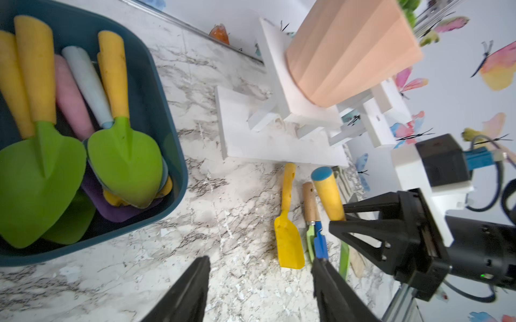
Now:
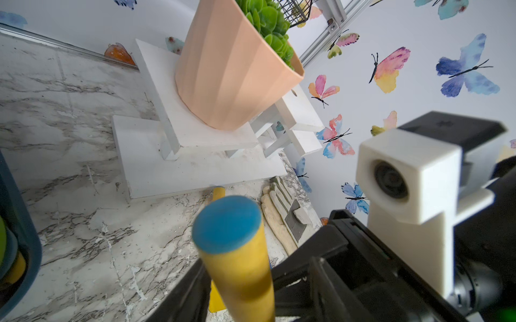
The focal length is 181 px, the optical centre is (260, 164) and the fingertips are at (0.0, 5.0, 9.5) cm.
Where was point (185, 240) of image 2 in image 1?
[260, 202]
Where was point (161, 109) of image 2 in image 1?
[276, 80]
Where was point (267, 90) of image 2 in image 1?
[383, 67]
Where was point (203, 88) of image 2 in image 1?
[318, 61]
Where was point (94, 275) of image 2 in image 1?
[202, 207]
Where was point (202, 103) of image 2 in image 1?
[312, 77]
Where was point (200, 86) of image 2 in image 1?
[316, 60]
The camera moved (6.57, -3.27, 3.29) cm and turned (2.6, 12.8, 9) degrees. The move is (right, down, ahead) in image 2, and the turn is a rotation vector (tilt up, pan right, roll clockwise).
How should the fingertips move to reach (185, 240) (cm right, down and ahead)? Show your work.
Same point in image 1: (260, 202)
Lens distortion: small
Corrected for the turn = (260, 202) rotated by (-2.6, -12.8, -9) degrees = (226, 214)
Shift in x = 226 - 185 = 41 px
Pixels from centre = 226 - 260 = -34 px
Depth = (focal length · move right - pixels from centre · move ahead) / shift = (181 · 6.57 - (-34) · 3.29) / 41 = (1189.17 - (-111.86)) / 41 = 1301.03 / 41 = 31.7 cm
Right of the camera ≈ -13.1 cm
Down from the camera ≈ 12.6 cm
Offset = (right, down, depth) - fingertips = (-13.1, 12.6, 31.7) - (0.0, 5.0, 9.5) = (-13.1, 7.6, 22.2) cm
Is that point where the fingertips would close? no
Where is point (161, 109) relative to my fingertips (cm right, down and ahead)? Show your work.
Same point in image 1: (276, 80)
Lens distortion: small
Corrected for the turn = (276, 80) rotated by (-2.6, -12.8, -9) degrees = (223, 90)
Shift in x = 223 - 161 = 62 px
Pixels from centre = 223 - 260 = -37 px
Depth = (focal length · move right - pixels from centre · move ahead) / shift = (181 · 6.57 - (-37) · 3.29) / 62 = (1189.17 - (-121.73)) / 62 = 1310.9 / 62 = 21.1 cm
Right of the camera ≈ -11.5 cm
Down from the camera ≈ -5.9 cm
Offset = (right, down, depth) - fingertips = (-11.5, -5.9, 21.1) - (0.0, 5.0, 9.5) = (-11.5, -10.9, 11.6) cm
Is that point where the fingertips would close? no
